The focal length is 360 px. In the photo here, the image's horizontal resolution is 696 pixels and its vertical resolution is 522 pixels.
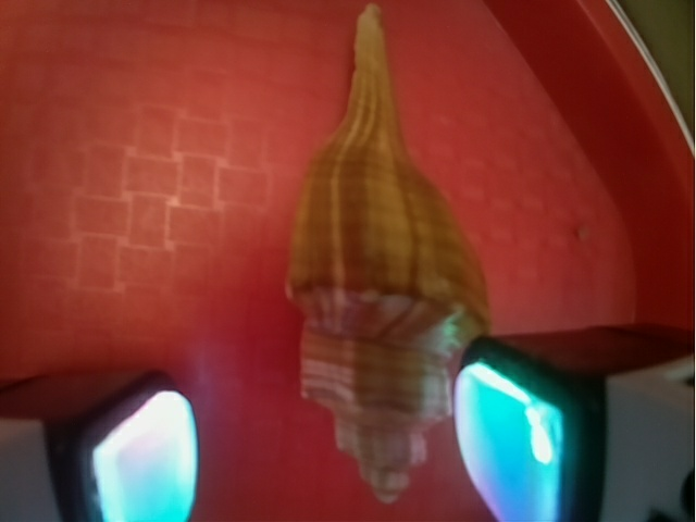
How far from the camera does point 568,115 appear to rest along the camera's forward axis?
0.078 meters

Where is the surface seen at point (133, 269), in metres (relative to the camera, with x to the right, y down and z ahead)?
(-0.034, 0.001, 0.060)

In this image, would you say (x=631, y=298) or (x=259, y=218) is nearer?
(x=259, y=218)

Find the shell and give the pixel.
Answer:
(375,273)

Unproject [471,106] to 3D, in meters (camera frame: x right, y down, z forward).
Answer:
(0.030, -0.034, 0.074)

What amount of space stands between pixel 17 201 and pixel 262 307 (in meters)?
0.045

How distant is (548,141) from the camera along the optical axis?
7.9 cm

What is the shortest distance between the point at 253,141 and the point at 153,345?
0.040m

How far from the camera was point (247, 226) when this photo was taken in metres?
0.064

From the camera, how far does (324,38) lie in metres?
0.066

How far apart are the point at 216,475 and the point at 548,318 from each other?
0.078 meters

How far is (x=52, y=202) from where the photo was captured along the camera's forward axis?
57 millimetres

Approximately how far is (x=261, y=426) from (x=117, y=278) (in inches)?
1.47

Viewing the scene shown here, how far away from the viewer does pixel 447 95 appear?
73 millimetres

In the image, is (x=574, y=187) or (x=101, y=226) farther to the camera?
(x=574, y=187)

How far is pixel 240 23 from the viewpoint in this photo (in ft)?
0.205

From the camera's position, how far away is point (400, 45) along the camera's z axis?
0.070m

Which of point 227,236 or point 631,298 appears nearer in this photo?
point 227,236
